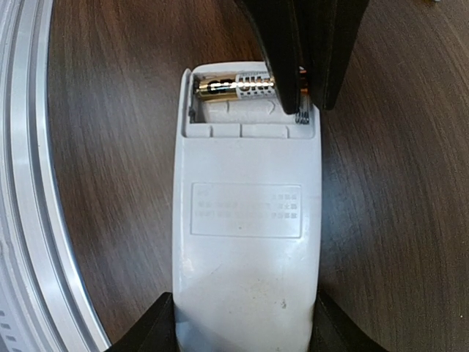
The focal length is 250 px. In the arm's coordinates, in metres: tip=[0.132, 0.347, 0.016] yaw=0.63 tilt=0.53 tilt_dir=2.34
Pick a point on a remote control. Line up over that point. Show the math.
Remote control: pixel (245, 221)
Going straight down, the gripper lands at: (242, 307)
Error right in the picture: about 0.002 m
Error up in the picture: about 0.037 m
Picture right, in the arm's axes = (cos(yaw), sin(yaw)) = (cos(0.63), sin(0.63)) = (0.808, 0.589)
Picture up, in the arm's axes = (-sin(yaw), cos(yaw)) = (-0.589, 0.808)
Move = error right * picture right + error up * picture up = 0.002 * (0.808, 0.589) + 0.037 * (-0.589, 0.808) = (-0.020, 0.031) m
Goal = tip + move = (0.132, 0.347) + (-0.020, 0.031) = (0.112, 0.378) m
Distance to move = sqrt((-0.020)^2 + 0.031^2) = 0.037 m
Already lined up (within 0.02 m)? 0.037 >= 0.02, so no
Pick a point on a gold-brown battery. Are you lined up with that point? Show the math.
Gold-brown battery: pixel (234, 89)
Going straight down, the gripper lands at: (242, 307)
Error right in the picture: about -0.001 m
Error up in the picture: about 0.086 m
Picture right, in the arm's axes = (cos(yaw), sin(yaw)) = (cos(0.63), sin(0.63)) = (0.808, 0.589)
Picture up, in the arm's axes = (-sin(yaw), cos(yaw)) = (-0.589, 0.808)
Move = error right * picture right + error up * picture up = -0.001 * (0.808, 0.589) + 0.086 * (-0.589, 0.808) = (-0.051, 0.069) m
Goal = tip + move = (0.132, 0.347) + (-0.051, 0.069) = (0.081, 0.416) m
Distance to move = sqrt((-0.051)^2 + 0.069^2) = 0.086 m
Lined up (within 0.02 m)? 0.086 >= 0.02, so no
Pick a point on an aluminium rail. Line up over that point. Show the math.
Aluminium rail: pixel (21, 182)
Going straight down, the gripper lands at: (242, 307)
Error right in the picture: about -0.137 m
Error up in the picture: about 0.053 m
Picture right, in the arm's axes = (cos(yaw), sin(yaw)) = (cos(0.63), sin(0.63)) = (0.808, 0.589)
Picture up, in the arm's axes = (-sin(yaw), cos(yaw)) = (-0.589, 0.808)
Move = error right * picture right + error up * picture up = -0.137 * (0.808, 0.589) + 0.053 * (-0.589, 0.808) = (-0.142, -0.038) m
Goal = tip + move = (0.132, 0.347) + (-0.142, -0.038) = (-0.010, 0.309) m
Distance to move = sqrt((-0.142)^2 + (-0.038)^2) = 0.147 m
Already lined up (within 0.02 m)? 0.147 >= 0.02, so no
